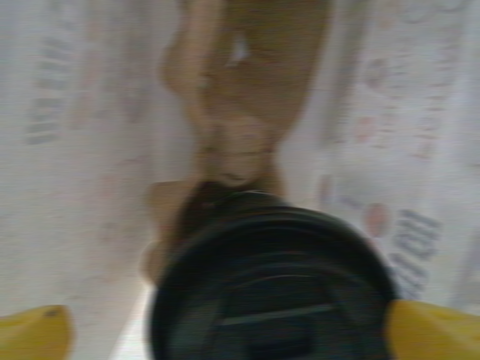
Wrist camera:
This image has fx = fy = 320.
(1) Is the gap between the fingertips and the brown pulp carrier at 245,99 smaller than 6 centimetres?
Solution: No
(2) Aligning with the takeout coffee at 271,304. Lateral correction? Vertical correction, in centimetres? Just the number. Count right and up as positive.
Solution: (1.2, 0.5)
